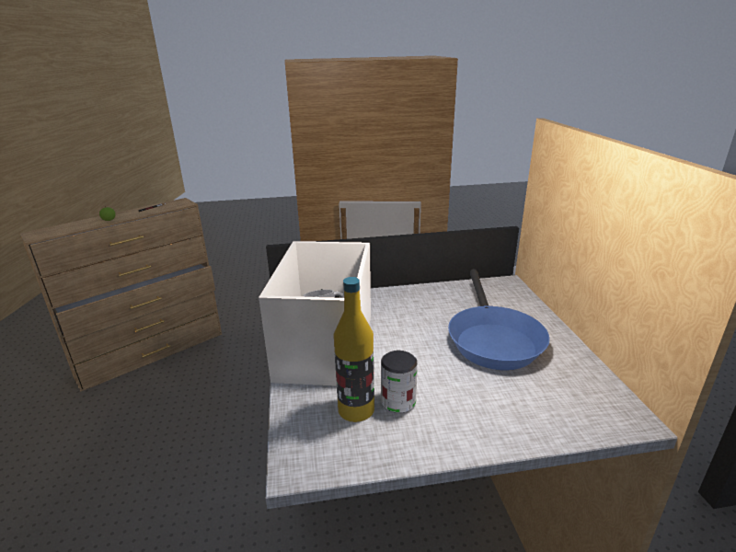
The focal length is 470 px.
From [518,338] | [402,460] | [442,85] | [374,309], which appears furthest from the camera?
[442,85]

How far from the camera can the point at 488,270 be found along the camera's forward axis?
5.137 ft

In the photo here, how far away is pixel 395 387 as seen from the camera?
0.93 m

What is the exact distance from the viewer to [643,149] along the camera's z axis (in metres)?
0.93

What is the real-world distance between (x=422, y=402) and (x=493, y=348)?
0.27m

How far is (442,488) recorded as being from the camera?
186.1 centimetres

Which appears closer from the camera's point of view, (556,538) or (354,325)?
(354,325)

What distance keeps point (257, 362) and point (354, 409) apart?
180.2 cm

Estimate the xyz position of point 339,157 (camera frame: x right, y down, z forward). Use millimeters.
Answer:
(-156, -635, 2523)

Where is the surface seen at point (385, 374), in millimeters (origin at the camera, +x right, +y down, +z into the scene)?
(34, 197, 934)

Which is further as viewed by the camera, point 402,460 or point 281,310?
point 281,310

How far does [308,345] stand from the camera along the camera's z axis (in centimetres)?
100.3

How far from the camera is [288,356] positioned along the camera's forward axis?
102.1 cm

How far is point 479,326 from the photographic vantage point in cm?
124.4

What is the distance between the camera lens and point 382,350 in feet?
3.82

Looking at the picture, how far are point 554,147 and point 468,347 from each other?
57.0 centimetres

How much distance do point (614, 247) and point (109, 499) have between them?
78.34 inches
